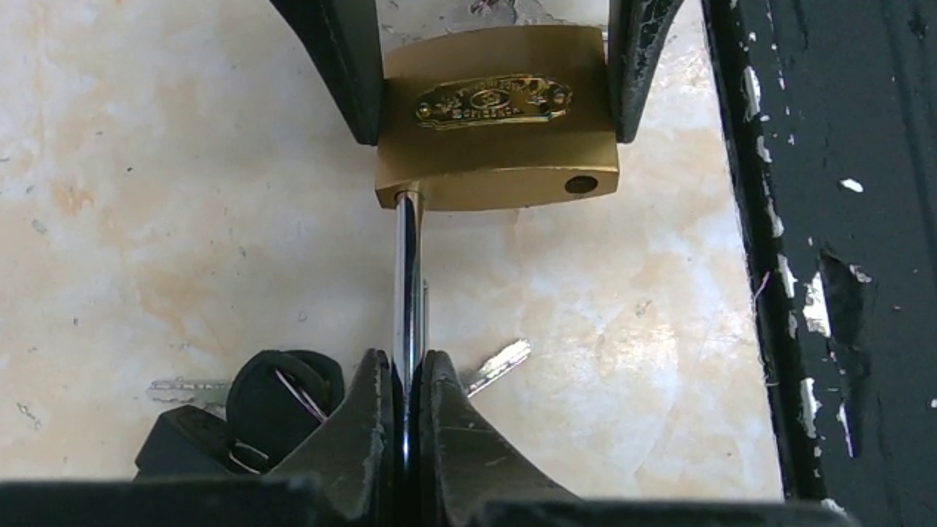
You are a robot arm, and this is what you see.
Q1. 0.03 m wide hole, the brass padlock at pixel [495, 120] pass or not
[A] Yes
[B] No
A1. B

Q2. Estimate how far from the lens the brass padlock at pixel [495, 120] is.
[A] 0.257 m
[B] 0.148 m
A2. B

